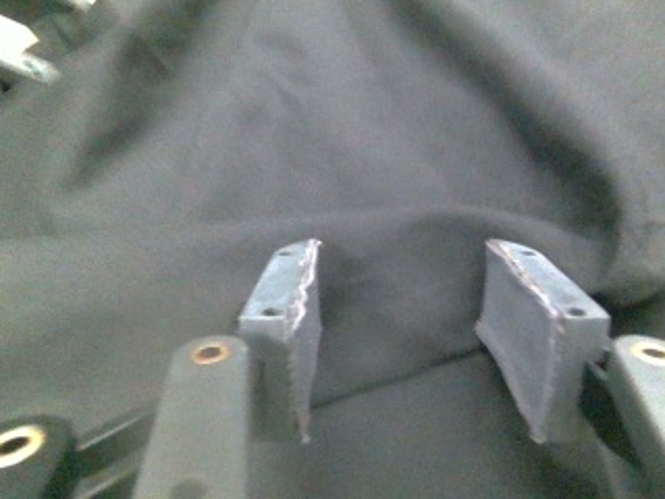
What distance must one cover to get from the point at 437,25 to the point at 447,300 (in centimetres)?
11.0

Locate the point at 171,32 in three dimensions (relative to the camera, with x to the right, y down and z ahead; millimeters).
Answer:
(-64, -88, 186)

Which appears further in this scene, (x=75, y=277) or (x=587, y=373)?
(x=75, y=277)

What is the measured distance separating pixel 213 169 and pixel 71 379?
8.0cm

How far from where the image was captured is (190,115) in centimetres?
17.8

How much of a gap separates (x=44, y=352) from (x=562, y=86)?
189 mm

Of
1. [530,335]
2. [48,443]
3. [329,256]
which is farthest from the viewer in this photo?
[329,256]

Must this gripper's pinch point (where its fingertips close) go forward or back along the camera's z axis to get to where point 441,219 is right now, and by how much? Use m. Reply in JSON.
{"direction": "forward", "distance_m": 0.028}

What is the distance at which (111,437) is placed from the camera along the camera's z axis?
0.217 ft

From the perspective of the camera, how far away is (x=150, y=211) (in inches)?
6.44

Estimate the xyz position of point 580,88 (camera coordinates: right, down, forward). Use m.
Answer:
(0.089, -0.058, 0.156)

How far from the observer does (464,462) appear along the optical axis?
105 mm

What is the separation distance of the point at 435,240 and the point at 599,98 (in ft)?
0.27

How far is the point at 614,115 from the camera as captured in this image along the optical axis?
0.15 m

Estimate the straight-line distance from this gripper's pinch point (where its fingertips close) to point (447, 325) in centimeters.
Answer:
2.8

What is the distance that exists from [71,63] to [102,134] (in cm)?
3.6

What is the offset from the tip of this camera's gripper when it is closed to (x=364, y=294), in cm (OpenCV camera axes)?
(-0.7, 0.7, 2.5)

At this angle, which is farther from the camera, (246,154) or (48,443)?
(246,154)

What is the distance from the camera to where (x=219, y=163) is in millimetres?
167

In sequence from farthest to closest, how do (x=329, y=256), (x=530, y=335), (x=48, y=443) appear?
(x=329, y=256), (x=530, y=335), (x=48, y=443)

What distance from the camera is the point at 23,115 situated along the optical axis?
0.18 m

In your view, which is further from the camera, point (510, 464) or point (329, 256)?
point (329, 256)

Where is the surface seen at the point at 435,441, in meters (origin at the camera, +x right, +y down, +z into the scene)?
(0.026, 0.047, 0.110)

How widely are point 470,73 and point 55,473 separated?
0.17 metres

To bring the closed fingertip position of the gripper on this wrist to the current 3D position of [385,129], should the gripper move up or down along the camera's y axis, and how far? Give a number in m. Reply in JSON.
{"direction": "up", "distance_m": 0.051}

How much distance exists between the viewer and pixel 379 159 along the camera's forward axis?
0.16 m

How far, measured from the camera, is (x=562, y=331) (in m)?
0.08
